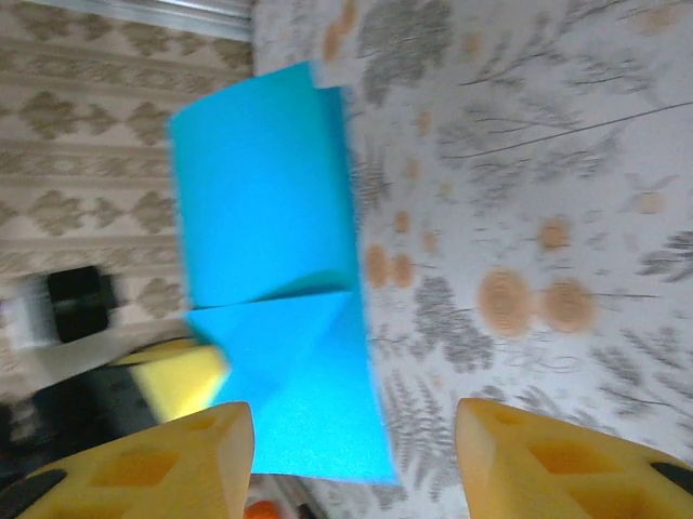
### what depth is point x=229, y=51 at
Relative to the camera, point x=229, y=51 sits at a depth of 72.4 centimetres.

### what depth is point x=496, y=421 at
Relative to the camera, point x=496, y=421 sits at a depth of 7.7 centimetres.

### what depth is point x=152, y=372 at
Relative to the camera, point x=152, y=372 sits at a depth of 20.3 centimetres.

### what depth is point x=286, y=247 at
Relative to the camera, point x=286, y=247 sits at a depth of 19.4 centimetres.

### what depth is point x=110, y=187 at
Relative to the camera, point x=110, y=187 sits at a depth of 65.4 centimetres.

